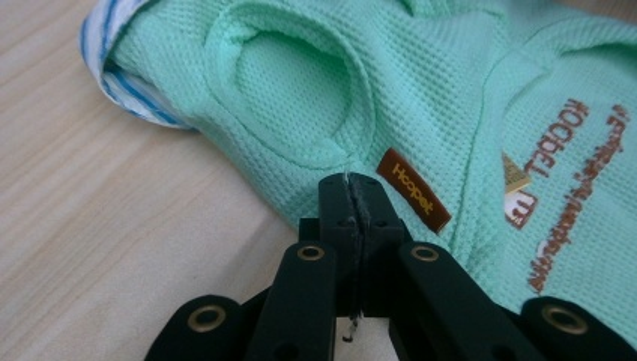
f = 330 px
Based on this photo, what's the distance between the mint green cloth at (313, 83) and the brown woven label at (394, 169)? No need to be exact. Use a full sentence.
Between the mint green cloth at (313, 83) and the brown woven label at (394, 169), the distance is 5 centimetres.
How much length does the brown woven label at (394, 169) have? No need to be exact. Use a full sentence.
The span of the brown woven label at (394, 169) along its longest direction is 3 centimetres.
